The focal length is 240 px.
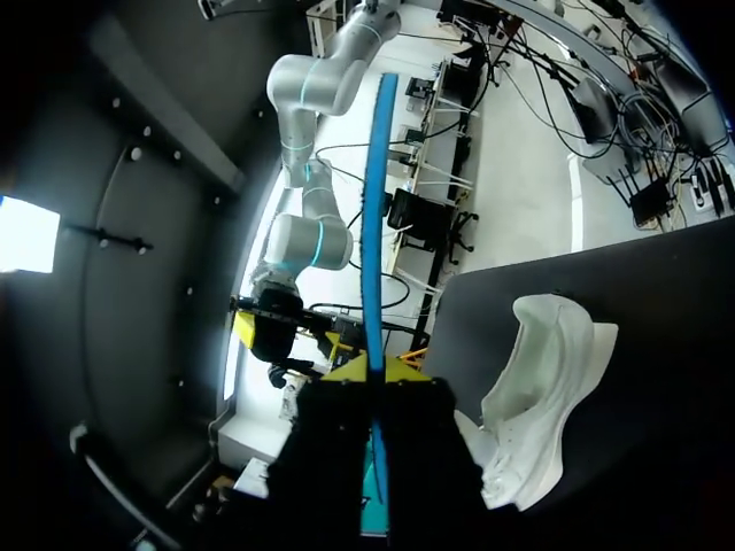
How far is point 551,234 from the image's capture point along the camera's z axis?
3.945ft

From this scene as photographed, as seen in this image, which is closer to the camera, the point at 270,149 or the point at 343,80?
the point at 343,80

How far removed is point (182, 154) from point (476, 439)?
117.56 inches

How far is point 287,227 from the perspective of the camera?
0.438 m

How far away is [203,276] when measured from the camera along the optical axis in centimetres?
303.2

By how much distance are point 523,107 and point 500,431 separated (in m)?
2.761

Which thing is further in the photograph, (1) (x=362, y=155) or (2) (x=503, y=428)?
(1) (x=362, y=155)

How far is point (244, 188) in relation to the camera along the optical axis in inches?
122.53

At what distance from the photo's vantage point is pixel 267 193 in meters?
2.959

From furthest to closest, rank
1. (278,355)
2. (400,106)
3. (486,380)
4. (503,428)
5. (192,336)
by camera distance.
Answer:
1. (400,106)
2. (192,336)
3. (486,380)
4. (278,355)
5. (503,428)

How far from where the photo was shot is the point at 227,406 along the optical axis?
321.4 cm

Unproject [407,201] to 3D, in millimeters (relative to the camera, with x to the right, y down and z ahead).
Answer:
(361, -723, 2453)

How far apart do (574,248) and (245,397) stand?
469.0cm

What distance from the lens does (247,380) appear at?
11.076 feet

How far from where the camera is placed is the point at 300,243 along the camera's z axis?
450 mm

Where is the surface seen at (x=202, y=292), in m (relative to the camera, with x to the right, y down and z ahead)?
(-2.592, 0.332, 3.022)

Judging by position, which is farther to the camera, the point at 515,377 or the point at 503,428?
the point at 515,377

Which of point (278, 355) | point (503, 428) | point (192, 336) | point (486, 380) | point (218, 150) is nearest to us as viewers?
point (503, 428)

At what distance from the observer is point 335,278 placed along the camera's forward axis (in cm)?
329.6

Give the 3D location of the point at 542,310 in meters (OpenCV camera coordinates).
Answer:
(0.149, 0.035, 0.172)

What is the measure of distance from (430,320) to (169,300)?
3.654 meters

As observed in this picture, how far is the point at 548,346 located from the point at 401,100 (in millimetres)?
4800

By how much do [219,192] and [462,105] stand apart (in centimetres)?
433.5
